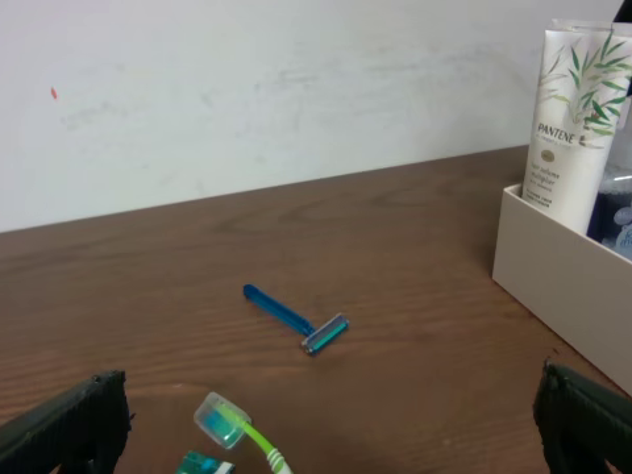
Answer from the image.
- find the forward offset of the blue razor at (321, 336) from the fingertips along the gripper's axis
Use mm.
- Looks like 198 mm.
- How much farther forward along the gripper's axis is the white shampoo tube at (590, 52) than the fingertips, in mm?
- Approx. 216 mm.
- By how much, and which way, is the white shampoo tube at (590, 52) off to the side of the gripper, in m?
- My estimate is 0.166 m right.
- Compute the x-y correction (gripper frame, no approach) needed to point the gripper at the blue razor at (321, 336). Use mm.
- You'd move 1 mm left and 146 mm down.
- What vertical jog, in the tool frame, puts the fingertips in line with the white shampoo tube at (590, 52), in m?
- The gripper should go 0.060 m up.
